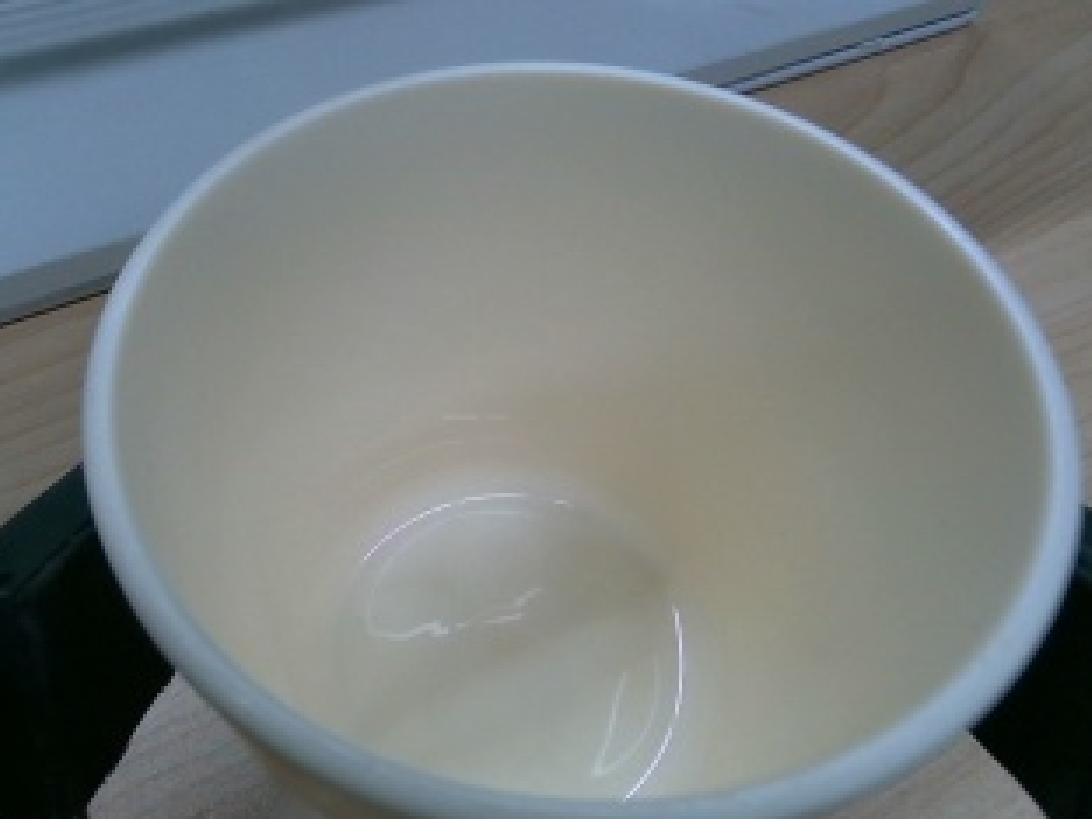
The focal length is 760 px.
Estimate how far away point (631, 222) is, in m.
0.097
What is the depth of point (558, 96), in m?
0.090
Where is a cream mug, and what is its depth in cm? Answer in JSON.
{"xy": [582, 460], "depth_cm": 12.8}
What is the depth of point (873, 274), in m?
0.083
